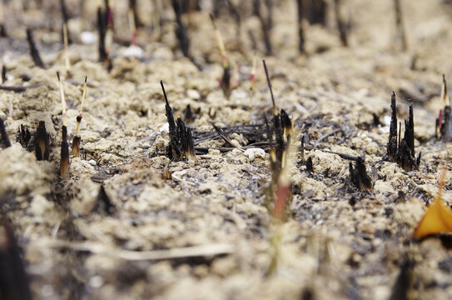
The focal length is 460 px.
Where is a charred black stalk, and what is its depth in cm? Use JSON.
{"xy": [276, 124], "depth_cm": 25.8}
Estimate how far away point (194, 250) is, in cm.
21.2
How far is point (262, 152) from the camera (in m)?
0.300
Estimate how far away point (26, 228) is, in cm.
22.3
